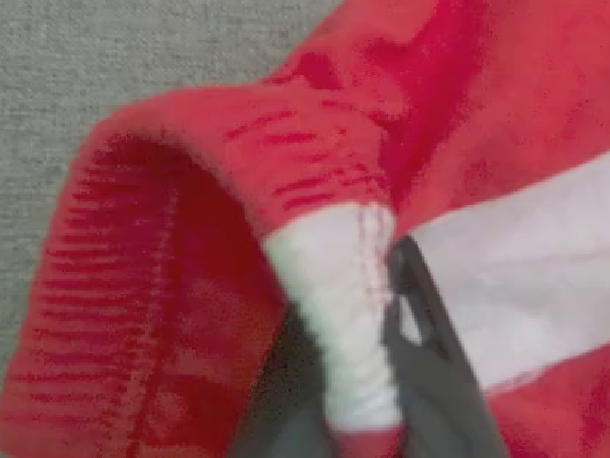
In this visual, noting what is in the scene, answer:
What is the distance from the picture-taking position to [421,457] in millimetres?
71

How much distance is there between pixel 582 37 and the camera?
11.9 cm

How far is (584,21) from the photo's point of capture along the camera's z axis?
11.9cm

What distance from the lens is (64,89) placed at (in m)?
0.127

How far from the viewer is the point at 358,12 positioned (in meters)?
0.118

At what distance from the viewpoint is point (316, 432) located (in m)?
0.072

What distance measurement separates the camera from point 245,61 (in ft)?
0.442

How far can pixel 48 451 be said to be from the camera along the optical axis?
109 millimetres

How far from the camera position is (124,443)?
108 millimetres
